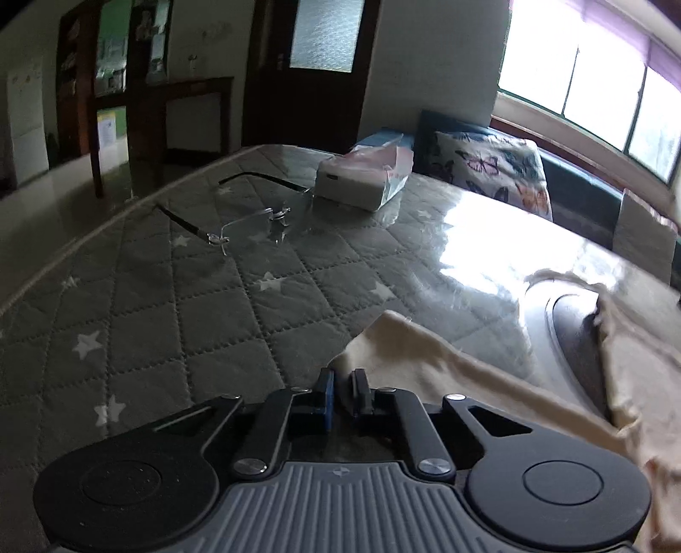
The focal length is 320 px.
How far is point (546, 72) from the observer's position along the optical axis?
1612 millimetres

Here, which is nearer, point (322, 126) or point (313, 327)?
point (313, 327)

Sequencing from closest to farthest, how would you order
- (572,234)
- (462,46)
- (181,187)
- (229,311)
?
(229,311) < (181,187) < (572,234) < (462,46)

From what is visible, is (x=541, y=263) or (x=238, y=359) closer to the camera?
(x=238, y=359)

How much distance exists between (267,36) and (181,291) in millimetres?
2314

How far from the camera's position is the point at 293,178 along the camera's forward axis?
1.358ft

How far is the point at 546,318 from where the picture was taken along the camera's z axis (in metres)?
0.27

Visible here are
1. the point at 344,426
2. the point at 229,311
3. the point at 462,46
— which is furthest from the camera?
the point at 462,46

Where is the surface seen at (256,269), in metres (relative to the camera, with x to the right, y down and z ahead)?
(-0.070, -0.025, 0.250)

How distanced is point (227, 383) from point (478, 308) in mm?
208

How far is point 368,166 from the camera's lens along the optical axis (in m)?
0.34

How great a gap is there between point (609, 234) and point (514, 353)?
6.508ft

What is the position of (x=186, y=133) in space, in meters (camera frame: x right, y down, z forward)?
(-1.220, -1.300, 2.001)

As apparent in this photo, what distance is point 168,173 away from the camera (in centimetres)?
207.9

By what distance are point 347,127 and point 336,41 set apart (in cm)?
72.9

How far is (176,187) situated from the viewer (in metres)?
0.35

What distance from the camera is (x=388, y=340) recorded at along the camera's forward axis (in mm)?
196

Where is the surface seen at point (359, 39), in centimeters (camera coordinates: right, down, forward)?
(9.8, -156.3, 142.4)

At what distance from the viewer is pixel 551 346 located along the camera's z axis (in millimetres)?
240

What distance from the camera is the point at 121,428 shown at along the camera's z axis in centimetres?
13.0

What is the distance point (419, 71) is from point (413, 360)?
1896 mm

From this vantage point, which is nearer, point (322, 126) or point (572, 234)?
point (572, 234)

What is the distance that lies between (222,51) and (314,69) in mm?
679
